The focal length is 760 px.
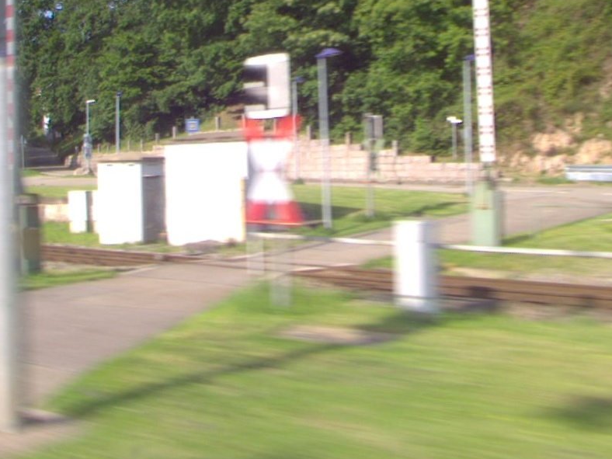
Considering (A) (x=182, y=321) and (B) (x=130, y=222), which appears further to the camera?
(B) (x=130, y=222)

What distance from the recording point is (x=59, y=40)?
76.0m

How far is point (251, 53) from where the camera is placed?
47.1 m

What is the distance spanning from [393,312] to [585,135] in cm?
3175

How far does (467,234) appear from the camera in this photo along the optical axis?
19238mm

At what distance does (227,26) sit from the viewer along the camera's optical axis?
50034mm

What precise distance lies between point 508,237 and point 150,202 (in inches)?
399

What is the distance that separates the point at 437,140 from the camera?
41.1 metres

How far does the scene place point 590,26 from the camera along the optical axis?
1525 inches

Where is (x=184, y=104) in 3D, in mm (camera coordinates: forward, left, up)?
(61380, 9966, 9809)

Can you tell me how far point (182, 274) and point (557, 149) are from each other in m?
28.6

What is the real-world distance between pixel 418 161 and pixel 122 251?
867 inches

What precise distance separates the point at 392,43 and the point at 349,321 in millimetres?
43122

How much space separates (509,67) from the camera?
40.9m

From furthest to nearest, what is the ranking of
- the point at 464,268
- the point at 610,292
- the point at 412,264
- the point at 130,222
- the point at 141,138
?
the point at 141,138, the point at 130,222, the point at 464,268, the point at 610,292, the point at 412,264

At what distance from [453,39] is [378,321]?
3266 cm

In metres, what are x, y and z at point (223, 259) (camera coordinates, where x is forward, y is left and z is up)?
(17.31, 1.90, -0.64)

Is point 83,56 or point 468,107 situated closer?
point 468,107

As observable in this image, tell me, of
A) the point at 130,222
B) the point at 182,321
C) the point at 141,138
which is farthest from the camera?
the point at 141,138

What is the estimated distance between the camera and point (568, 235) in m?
17.3

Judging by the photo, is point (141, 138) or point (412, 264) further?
point (141, 138)

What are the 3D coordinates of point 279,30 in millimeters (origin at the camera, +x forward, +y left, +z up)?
(43451, 1540, 11063)

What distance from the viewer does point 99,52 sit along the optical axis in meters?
71.4
